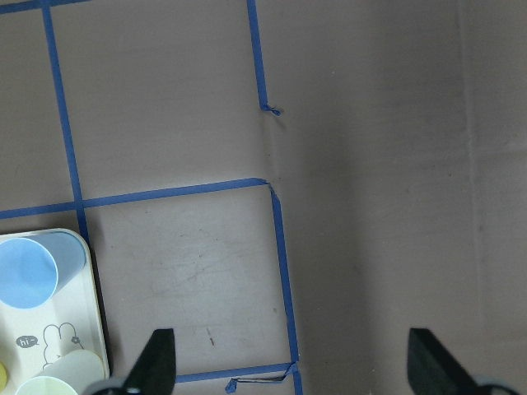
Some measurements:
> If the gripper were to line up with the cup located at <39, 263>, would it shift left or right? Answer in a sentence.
Compared with the jaws, the cup located at <39, 263> is off to the left.
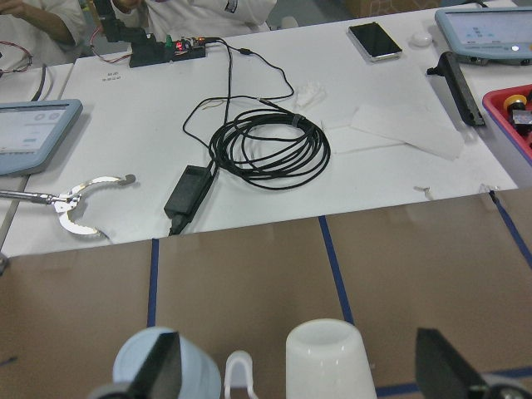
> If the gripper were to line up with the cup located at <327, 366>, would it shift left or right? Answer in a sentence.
Compared with the jaws, the cup located at <327, 366> is off to the right.
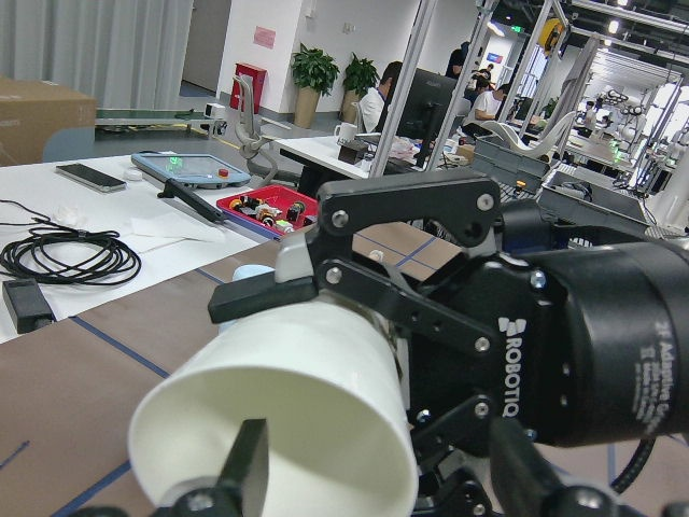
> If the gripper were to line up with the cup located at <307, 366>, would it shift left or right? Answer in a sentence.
Compared with the jaws, the cup located at <307, 366> is off to the left.
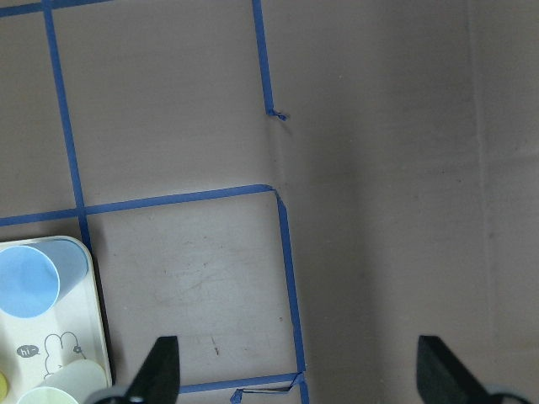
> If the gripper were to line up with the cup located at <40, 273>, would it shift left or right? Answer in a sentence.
Compared with the jaws, the cup located at <40, 273> is off to the left.
